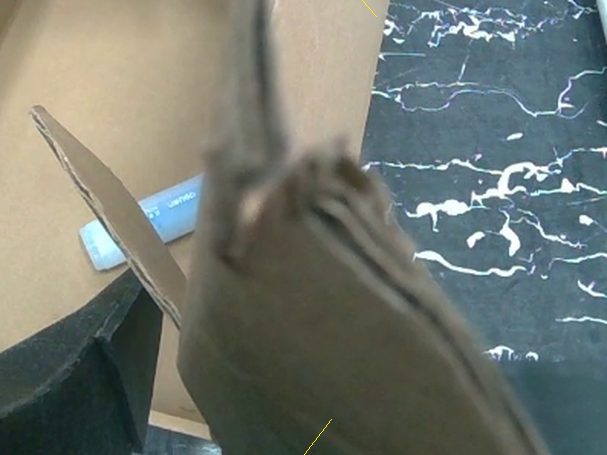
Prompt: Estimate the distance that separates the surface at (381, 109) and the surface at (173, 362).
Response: 0.301 m.

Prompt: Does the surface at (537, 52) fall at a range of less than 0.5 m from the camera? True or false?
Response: True.

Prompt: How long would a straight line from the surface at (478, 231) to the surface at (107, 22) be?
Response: 0.228 m.

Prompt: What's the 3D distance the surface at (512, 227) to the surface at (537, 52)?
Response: 0.117 m.

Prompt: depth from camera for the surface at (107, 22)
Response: 0.346 m.

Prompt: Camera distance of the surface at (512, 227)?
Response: 0.363 m.

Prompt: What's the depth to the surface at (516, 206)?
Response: 0.368 m.

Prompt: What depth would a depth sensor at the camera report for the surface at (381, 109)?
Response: 0.368 m.

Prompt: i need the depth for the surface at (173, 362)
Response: 0.086 m.

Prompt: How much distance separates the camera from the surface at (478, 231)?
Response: 0.358 m.

